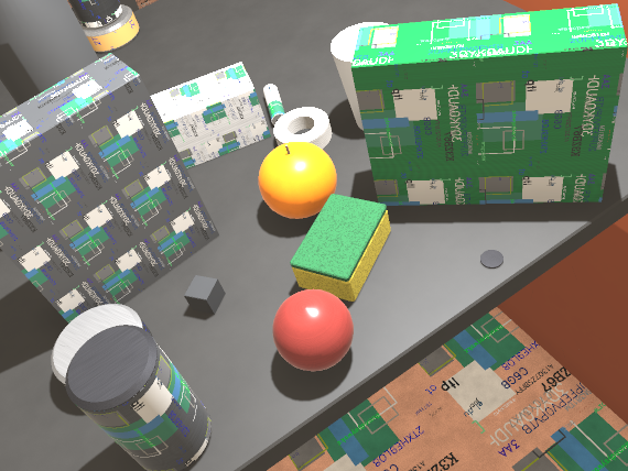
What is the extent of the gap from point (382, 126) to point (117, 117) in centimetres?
22.6

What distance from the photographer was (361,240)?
1.887ft

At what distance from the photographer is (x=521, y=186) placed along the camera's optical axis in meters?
0.595

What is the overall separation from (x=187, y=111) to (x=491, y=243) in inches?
13.94

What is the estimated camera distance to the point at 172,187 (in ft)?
1.970

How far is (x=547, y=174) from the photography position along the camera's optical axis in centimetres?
57.8

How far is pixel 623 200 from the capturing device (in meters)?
0.591

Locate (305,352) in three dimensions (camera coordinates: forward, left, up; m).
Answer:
(0.499, 0.006, -0.091)

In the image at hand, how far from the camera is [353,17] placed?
894mm

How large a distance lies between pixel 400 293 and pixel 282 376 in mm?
128

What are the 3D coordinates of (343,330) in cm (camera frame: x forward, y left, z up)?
(50.6, -2.3, -7.5)

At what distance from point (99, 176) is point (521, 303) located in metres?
1.139

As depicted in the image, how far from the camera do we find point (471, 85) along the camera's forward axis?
51.8cm

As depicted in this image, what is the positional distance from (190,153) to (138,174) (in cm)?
17.5

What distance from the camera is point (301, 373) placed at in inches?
21.40

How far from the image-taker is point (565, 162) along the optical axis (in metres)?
0.563

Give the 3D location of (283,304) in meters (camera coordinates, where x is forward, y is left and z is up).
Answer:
(0.521, 0.025, -0.056)

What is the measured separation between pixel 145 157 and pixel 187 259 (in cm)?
13.2
